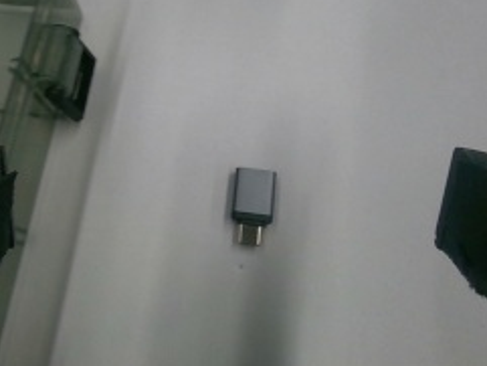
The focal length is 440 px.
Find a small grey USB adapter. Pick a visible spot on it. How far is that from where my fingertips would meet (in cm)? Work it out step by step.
Where the fingertips would meet: at (223, 162), depth ≈ 11.4 cm
Small grey USB adapter: at (253, 211), depth ≈ 15.2 cm
Forward = object depth − fingertip depth = 15.2 − 11.4 = 3.8 cm
Right of the fingertips ≈ 1.4 cm
Down from the fingertips ≈ 1.9 cm
Distance = √(forward² + right² + down²) = √(3.8² + 1.4² + 1.9²) = 4.5 cm
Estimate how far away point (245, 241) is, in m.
0.156
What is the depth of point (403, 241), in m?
0.155
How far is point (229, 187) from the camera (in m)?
0.164
